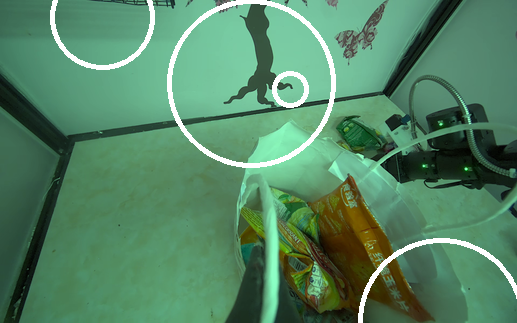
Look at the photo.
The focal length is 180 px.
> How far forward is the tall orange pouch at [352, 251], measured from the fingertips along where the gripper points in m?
0.081 m
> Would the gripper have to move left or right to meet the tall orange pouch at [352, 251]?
right
